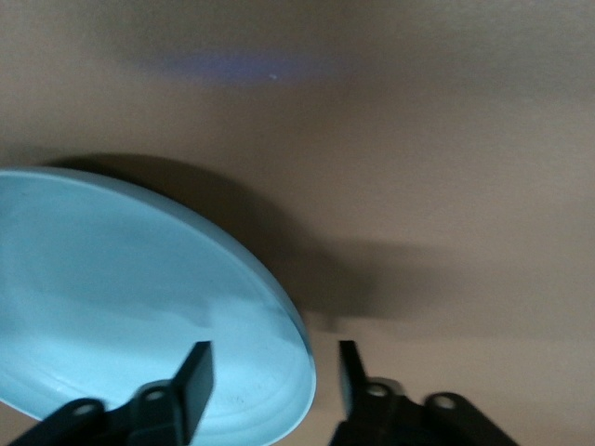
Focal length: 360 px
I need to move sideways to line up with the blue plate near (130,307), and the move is 7.9 cm left.
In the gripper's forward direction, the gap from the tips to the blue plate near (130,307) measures 3.0 cm.
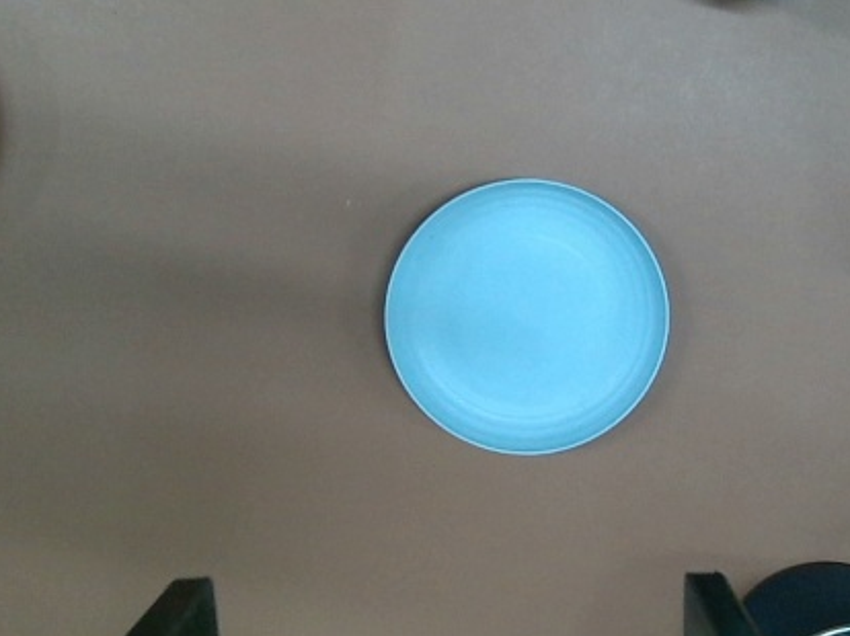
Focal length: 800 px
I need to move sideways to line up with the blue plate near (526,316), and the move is 3.0 cm right.
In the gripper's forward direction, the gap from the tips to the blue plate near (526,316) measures 41.9 cm.
